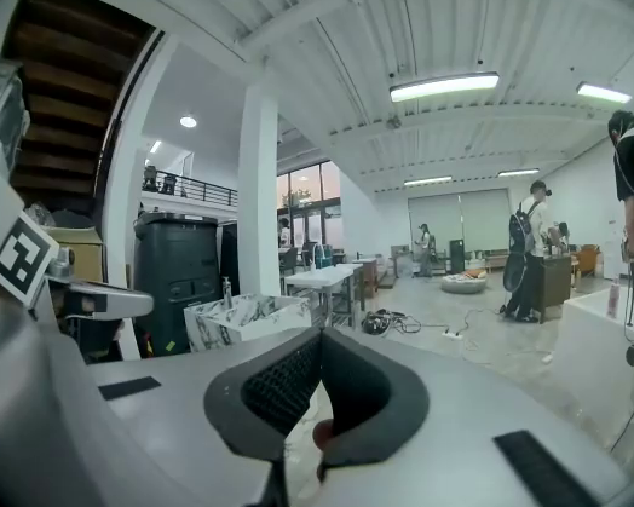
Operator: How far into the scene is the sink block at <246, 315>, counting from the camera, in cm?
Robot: It's roughly 100.5 centimetres from the lens.
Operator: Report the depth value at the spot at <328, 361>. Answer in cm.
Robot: 10.3 centimetres, roughly.
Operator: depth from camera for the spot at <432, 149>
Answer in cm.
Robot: Maybe 300.7 centimetres.
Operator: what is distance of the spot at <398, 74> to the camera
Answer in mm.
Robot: Roughly 1368 millimetres from the viewpoint.
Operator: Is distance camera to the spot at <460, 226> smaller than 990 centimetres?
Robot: Yes.
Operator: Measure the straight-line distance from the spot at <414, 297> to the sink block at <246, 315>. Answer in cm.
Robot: Close to 336.2 centimetres.
